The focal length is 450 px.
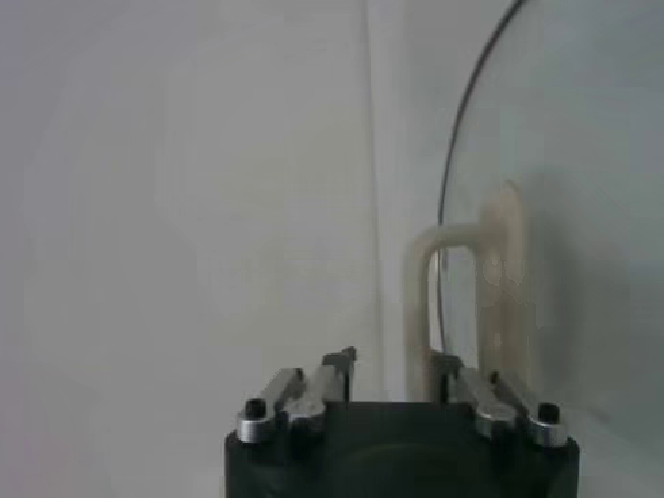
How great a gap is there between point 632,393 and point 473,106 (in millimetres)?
183

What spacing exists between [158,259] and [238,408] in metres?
0.20

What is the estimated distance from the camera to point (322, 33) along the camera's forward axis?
1.747ft

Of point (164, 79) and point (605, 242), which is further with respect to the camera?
point (164, 79)

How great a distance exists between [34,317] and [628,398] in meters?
0.59

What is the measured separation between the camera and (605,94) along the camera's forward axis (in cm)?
16.3

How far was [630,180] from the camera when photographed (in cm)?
15.2

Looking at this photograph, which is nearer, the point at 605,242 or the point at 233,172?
the point at 605,242

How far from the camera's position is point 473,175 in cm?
27.4

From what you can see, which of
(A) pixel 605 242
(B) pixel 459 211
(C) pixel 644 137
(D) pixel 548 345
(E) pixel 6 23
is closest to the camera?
(C) pixel 644 137

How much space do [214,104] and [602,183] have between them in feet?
1.51

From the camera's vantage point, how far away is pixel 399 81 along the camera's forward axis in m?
0.42

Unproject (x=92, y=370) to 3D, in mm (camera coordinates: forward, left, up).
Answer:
(547, 281, -143)

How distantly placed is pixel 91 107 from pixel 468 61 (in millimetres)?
437

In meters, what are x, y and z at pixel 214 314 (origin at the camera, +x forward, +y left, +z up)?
(0.548, 0.140, -0.079)

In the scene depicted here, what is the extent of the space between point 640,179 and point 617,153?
15 mm

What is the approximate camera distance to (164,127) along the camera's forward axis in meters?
0.53

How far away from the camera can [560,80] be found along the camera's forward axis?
188 mm

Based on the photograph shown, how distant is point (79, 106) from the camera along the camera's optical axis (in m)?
0.53

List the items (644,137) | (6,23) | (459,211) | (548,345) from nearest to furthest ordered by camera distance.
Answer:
(644,137) < (548,345) < (459,211) < (6,23)

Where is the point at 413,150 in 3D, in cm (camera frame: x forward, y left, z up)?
(39.1, -7.2, 8.6)

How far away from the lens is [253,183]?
540mm

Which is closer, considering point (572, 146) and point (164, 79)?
point (572, 146)
